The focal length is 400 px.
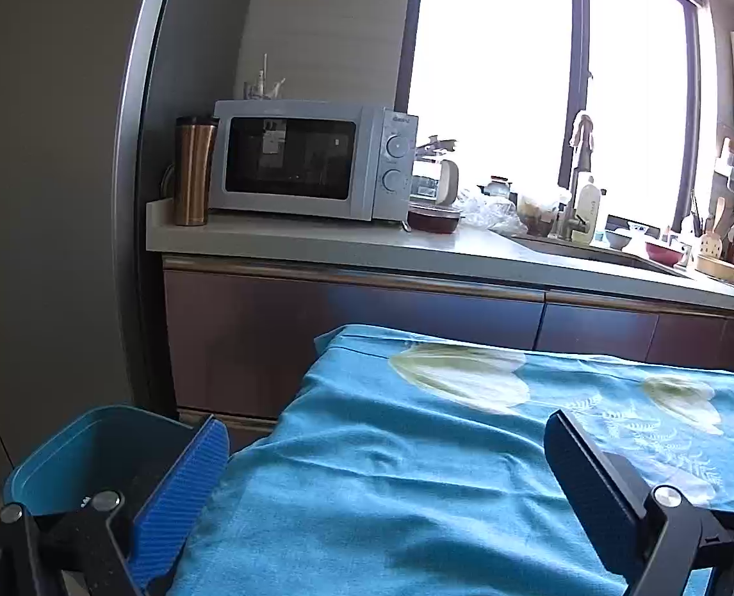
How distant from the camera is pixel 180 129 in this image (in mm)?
609

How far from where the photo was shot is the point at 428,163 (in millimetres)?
1093

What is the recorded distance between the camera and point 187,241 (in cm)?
63.5

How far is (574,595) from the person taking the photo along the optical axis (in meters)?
0.154

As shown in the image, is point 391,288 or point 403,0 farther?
point 403,0

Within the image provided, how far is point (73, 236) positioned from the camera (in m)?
0.525

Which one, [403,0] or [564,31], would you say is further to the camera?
[564,31]

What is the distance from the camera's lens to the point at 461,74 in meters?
1.194

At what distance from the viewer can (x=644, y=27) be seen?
111.1 cm

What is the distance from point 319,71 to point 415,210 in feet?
1.893

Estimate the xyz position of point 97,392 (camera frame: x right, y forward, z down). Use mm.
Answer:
(-523, 617, 179)

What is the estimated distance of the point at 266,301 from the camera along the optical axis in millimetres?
678

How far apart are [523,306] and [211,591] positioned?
686 millimetres

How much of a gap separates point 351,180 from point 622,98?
131.2 centimetres

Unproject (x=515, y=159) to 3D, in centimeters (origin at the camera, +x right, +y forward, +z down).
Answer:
(52.8, 128.8, -50.1)

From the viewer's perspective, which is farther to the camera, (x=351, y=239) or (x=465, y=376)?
(x=351, y=239)

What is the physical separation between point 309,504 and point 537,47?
157.2 centimetres
